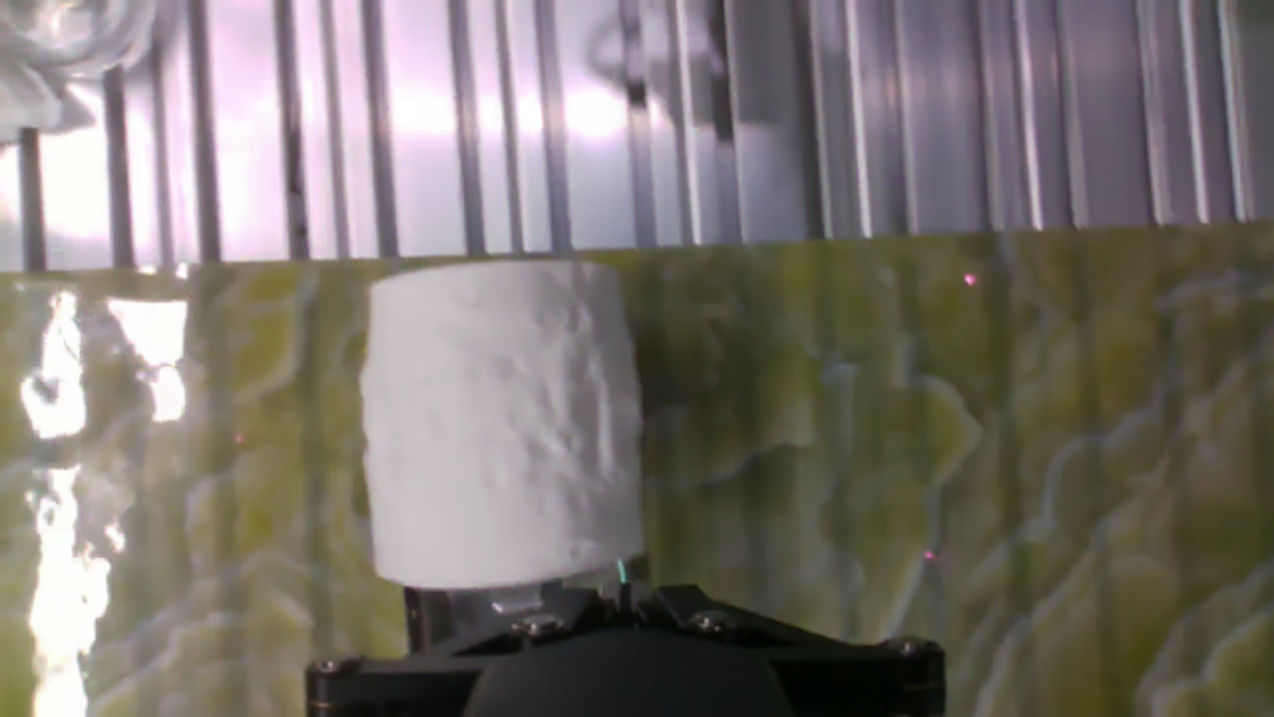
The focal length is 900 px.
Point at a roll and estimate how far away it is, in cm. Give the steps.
Position in the image: (502, 395)
Edge pixels: (494, 264), (510, 584)
Span in pixels = √((510 - 494)² + (584 - 264)²) = 320 px
True span ≈ 10.8 cm
Distance from the camera = focal length · true span / span in pixels = 900 · 10.8 / 320 = 30.4 cm
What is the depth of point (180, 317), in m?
0.412
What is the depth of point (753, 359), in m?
0.417
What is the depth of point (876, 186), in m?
0.423
